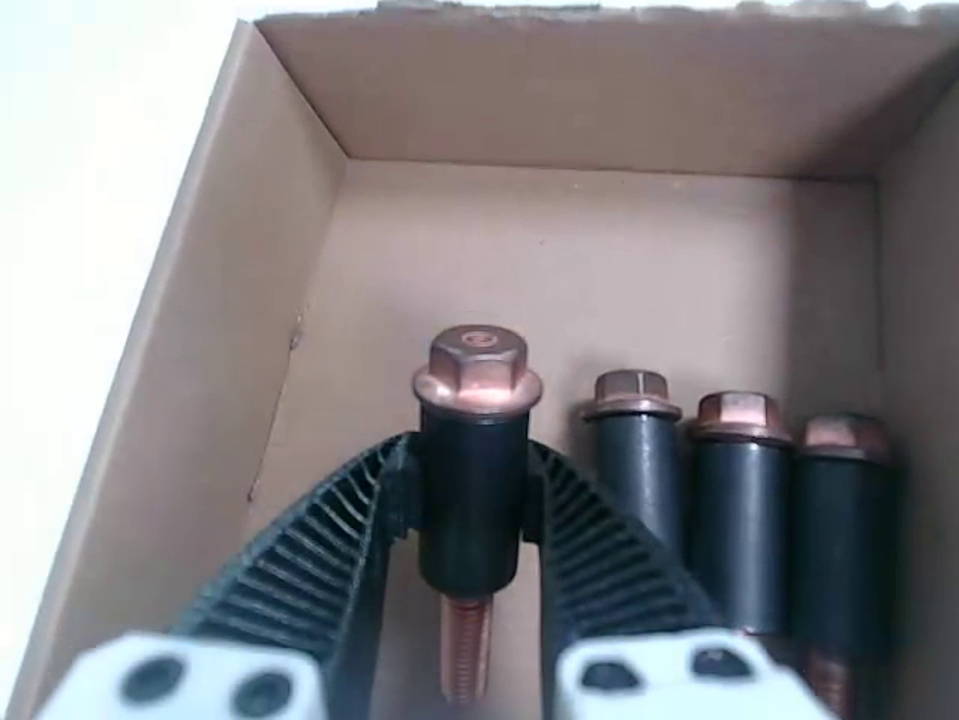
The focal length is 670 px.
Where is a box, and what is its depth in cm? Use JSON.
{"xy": [708, 198], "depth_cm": 17.8}
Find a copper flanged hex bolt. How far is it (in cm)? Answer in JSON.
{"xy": [740, 438], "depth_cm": 13.7}
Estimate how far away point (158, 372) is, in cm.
13.7
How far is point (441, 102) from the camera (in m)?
0.171
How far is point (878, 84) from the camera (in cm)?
14.0
